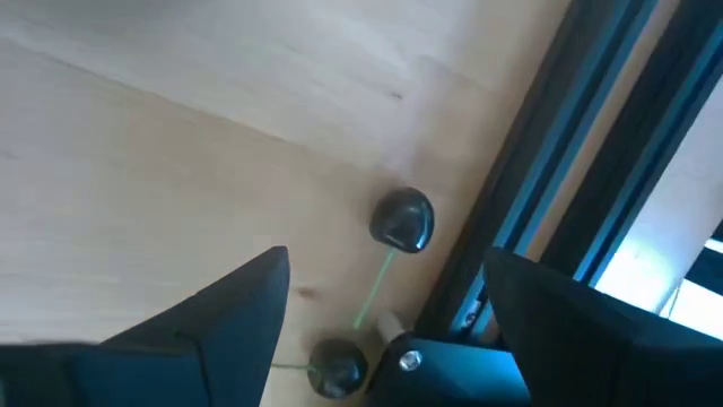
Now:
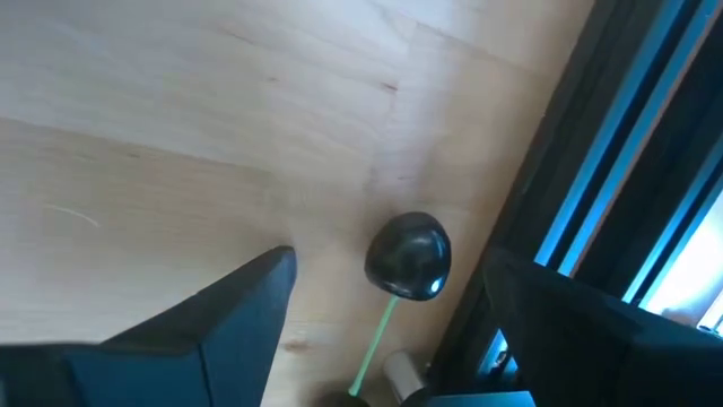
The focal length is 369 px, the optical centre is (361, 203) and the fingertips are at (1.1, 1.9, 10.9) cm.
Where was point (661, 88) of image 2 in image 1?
[594, 105]
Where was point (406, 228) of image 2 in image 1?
[401, 196]
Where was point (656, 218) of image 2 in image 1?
[596, 214]
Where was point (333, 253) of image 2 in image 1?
[345, 215]
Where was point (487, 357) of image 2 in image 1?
[459, 314]
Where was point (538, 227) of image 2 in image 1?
[502, 209]
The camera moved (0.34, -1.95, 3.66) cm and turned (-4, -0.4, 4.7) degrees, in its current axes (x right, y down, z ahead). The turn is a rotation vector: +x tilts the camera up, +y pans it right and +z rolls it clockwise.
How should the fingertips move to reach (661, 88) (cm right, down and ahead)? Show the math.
Match in image 1: (594, 105)
Lens distortion: small
Corrected for the turn = (594, 105) rotated by (4, 0.4, -4.7) degrees = (593, 57)
Shift in x = 593 − 661 = -68 px
Pixels from centre = 593 − 361 = 232 px
Depth = (focal length × move right − pixels from centre × move ahead) / shift = (369 × 0.34 − 232 × 3.66) / (-68) = (125.46 − 849.12) / (-68) = -723.66 / (-68) = 10.6 cm
Right of the camera = (x − centre x) × depth / focal length = (661 − 361) × 10.6 / 369 = 8.6 cm
Down from the camera = (y − centre y) × depth / focal length = (88 − 203) × 10.6 / 369 = -3.3 cm
Offset = (right, down, depth) − fingertips = (8.6, -3.3, 10.6) − (1.1, 1.9, 10.9) = (7.5, -5.2, -0.3) cm
Between the fingers? no
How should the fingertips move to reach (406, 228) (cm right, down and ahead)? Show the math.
Match in image 1: (401, 196)
Lens distortion: small
Corrected for the turn = (401, 196) rotated by (4, 0.4, -4.7) degrees = (402, 167)
Shift in y = 167 − 228 = -61 px
Pixels from centre = 167 − 203 = -36 px
Depth = (focal length × move down − pixels from centre × move ahead) / shift = (369 × (-1.95) − (-36) × 3.66) / (-61) = (-719.55 − (-131.76)) / (-61) = -587.79 / (-61) = 9.6 cm
Right of the camera = (x − centre x) × depth / focal length = (406 − 361) × 9.6 / 369 = 1.2 cm
Down from the camera = (y − centre y) × depth / focal length = (228 − 203) × 9.6 / 369 = 0.7 cm
Offset = (right, down, depth) − fingertips = (1.2, 0.7, 9.6) − (1.1, 1.9, 10.9) = (0.1, -1.2, -1.3) cm
Between the fingers? maybe
